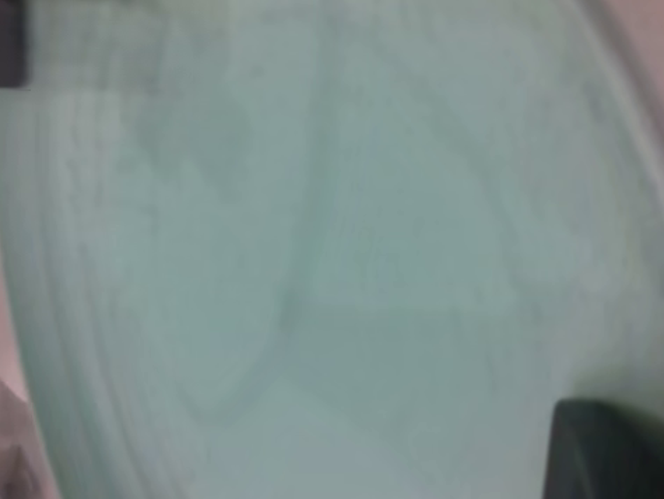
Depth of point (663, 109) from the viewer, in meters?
~0.241m
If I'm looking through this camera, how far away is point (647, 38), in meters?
~0.243m
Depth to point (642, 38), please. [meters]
~0.244m
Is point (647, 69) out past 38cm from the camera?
no
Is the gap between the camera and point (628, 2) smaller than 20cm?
no
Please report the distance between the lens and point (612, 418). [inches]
~4.7in
